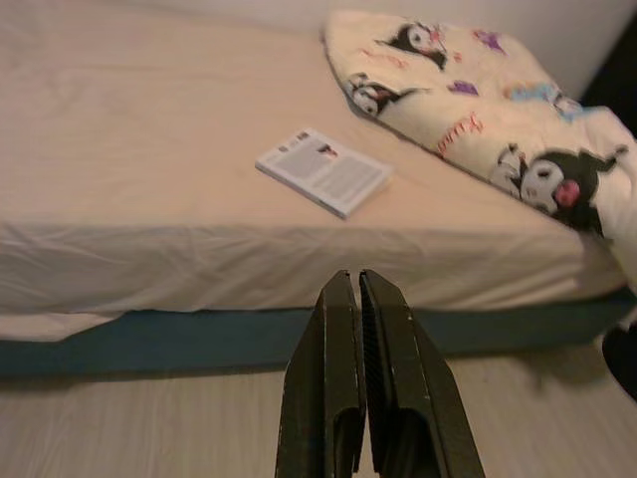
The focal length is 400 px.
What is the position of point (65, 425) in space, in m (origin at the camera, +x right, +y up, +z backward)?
(-0.513, -0.381, -0.796)

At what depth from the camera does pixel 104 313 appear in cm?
66.3

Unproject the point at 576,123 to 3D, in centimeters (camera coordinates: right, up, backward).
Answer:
(52.6, 22.9, -83.2)

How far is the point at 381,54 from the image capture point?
1.097 metres

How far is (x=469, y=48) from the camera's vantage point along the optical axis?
120.7 centimetres

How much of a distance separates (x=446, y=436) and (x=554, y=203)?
803mm

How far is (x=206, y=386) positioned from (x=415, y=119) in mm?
739

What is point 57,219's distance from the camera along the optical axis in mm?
570

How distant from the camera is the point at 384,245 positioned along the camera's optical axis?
0.662 m

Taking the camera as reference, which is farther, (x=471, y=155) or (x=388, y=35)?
(x=388, y=35)

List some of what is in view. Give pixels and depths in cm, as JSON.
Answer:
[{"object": "thin white printed booklet", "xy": [324, 170], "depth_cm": 71.1}, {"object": "cream cartoon-print blanket", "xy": [478, 110], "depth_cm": 82.9}]

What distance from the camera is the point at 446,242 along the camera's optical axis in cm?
68.8

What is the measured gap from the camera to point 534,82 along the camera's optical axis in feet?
3.638

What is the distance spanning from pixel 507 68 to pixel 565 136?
0.473 metres

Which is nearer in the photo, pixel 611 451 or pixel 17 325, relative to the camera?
pixel 17 325

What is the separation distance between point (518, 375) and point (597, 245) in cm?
44.3

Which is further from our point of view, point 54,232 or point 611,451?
point 611,451

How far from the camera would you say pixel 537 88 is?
108.4 centimetres
